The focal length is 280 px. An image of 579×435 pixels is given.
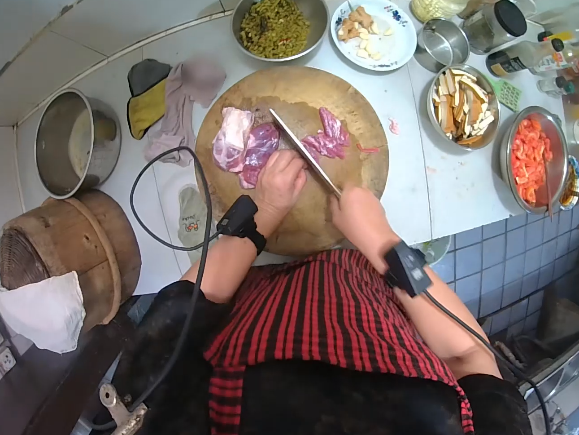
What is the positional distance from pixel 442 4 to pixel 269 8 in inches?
14.15

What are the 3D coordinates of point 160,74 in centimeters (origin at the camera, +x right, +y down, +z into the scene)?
(-30.0, -31.1, 50.8)

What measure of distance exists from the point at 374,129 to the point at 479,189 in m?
0.326

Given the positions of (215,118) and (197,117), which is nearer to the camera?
(215,118)

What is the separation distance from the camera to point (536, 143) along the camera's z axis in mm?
455

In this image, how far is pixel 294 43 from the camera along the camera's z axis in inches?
19.13

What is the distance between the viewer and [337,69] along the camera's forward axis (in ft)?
1.698

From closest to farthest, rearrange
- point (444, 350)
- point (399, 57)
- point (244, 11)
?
point (444, 350), point (244, 11), point (399, 57)

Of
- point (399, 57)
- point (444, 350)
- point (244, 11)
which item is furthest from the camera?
point (399, 57)

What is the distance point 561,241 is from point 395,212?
2201 mm

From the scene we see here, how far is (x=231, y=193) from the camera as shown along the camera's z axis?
1.693 feet

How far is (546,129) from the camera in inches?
18.69

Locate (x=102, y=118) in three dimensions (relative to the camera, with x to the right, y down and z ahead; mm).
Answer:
(-407, -202, 461)

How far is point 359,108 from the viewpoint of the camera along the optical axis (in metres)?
0.481

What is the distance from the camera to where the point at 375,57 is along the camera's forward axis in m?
0.501

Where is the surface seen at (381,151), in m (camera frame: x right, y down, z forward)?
(0.175, -0.127, 0.499)

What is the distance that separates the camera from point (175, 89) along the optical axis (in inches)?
20.27

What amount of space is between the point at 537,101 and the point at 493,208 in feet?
1.267

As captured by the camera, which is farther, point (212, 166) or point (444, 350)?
point (212, 166)

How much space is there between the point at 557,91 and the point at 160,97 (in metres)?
1.075

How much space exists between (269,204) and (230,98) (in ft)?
0.729

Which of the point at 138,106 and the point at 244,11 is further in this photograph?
the point at 138,106

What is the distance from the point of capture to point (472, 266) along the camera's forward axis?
1.428m
